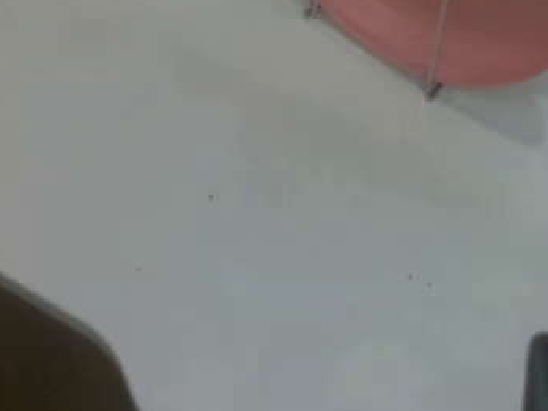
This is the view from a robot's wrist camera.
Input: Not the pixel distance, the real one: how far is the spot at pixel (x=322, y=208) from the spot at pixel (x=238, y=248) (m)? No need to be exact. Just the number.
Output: 0.05
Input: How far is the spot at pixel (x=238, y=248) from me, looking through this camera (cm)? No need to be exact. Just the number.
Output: 46
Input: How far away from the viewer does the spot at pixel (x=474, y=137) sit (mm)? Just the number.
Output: 499
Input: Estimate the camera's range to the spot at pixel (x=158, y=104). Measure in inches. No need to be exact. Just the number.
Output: 19
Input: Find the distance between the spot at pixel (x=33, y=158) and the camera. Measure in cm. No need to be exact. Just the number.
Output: 47
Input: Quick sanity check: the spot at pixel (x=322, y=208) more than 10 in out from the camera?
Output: Yes.
